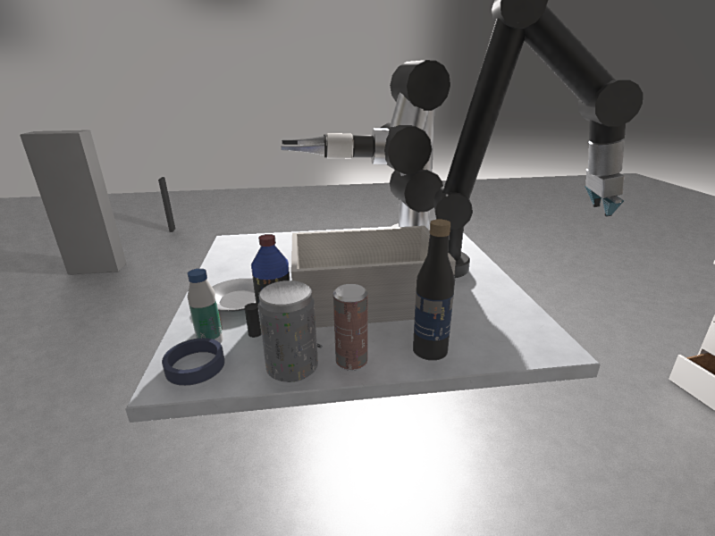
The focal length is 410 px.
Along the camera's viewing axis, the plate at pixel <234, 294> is eight hundred eighty-eight millimetres out.
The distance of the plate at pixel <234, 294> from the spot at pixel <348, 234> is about two hundred seventy-nine millimetres.
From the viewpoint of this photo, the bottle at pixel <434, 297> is six hundred thirty-one millimetres away.
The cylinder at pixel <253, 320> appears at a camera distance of seven hundred thirty-one millimetres.
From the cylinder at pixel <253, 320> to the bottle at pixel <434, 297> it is three hundred twenty-five millimetres.
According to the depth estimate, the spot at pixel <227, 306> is eight hundred forty millimetres from the camera.
